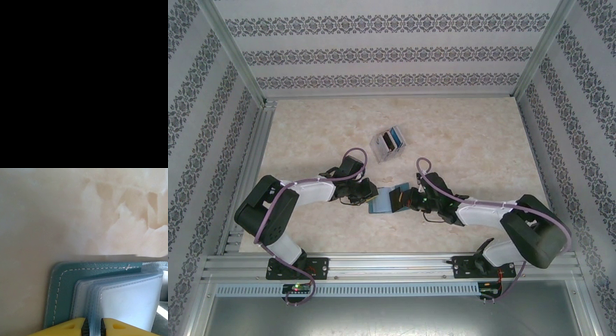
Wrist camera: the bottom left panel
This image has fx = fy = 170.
* **the card holder at column 60, row 288 vertical misalignment, end effector frame:** Up by 2.7 centimetres.
* **lateral correction for the card holder at column 60, row 288:** Left.
* **camera depth of the card holder at column 60, row 288:** 7.9 centimetres.
